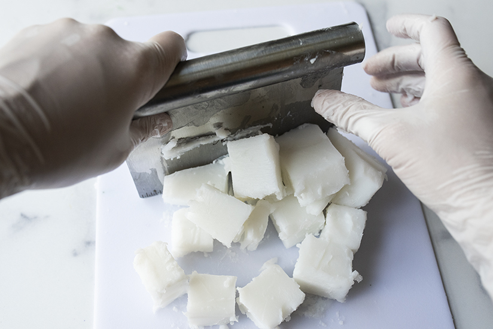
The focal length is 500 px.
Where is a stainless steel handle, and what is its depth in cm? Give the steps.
Location: (258, 67)
Edge pixels: (136, 112), (362, 37)
Size in the image = √((362 - 136)² + (112 - 37)²) = 238 px
Actual size ≈ 13.6 cm
Depth = focal length × actual size / size in the image = 500 × 13.6 / 238 = 28.6 cm
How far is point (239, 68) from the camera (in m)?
0.28
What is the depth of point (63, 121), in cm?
24.4
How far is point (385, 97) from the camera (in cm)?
39.0
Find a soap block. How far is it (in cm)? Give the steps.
Location: (311, 164)
Edge pixels: (293, 129), (329, 200)
Size in the image = √((329 - 293)² + (200 - 129)²) = 80 px
Actual size ≈ 5.1 cm
Depth = focal length × actual size / size in the image = 500 × 5.1 / 80 = 31.9 cm
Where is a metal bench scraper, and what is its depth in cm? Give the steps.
Location: (242, 98)
Edge pixels: (127, 161), (362, 33)
Size in the image = √((362 - 127)² + (161 - 33)²) = 268 px
Actual size ≈ 16.1 cm
Depth = focal length × actual size / size in the image = 500 × 16.1 / 268 = 30.0 cm
